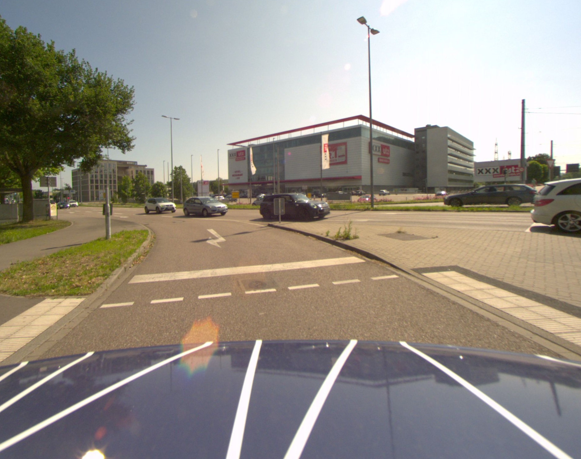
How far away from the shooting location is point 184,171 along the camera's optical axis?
6951 centimetres

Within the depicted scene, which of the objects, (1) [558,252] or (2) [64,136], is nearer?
(1) [558,252]

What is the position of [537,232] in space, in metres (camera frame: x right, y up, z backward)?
(7.31, -0.02, -9.42)

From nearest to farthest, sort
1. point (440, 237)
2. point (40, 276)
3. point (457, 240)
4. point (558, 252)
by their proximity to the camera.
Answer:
point (40, 276)
point (558, 252)
point (457, 240)
point (440, 237)

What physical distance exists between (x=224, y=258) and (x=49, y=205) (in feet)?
63.9

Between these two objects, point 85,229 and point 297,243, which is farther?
point 85,229

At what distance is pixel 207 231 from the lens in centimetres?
1271

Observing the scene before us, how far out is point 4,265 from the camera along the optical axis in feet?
22.5

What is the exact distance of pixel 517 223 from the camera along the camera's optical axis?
945 cm

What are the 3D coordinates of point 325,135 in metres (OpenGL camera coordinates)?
(4.77, 13.92, -40.96)

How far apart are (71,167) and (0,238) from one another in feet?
34.1

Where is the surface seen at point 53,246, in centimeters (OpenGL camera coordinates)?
(-868, -64, -940)

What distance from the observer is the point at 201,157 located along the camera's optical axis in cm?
5966

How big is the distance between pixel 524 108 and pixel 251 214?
128ft

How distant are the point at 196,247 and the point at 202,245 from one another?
1.03 ft

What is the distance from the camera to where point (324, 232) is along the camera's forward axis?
1033 cm

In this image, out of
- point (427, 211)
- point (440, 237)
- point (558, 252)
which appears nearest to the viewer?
point (558, 252)

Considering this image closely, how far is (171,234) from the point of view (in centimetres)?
1231

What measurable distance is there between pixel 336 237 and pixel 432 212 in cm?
896

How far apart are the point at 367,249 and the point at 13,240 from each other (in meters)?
13.0

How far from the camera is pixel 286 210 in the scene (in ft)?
50.0

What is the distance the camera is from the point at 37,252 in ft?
27.8

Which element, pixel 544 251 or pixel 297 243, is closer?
pixel 544 251
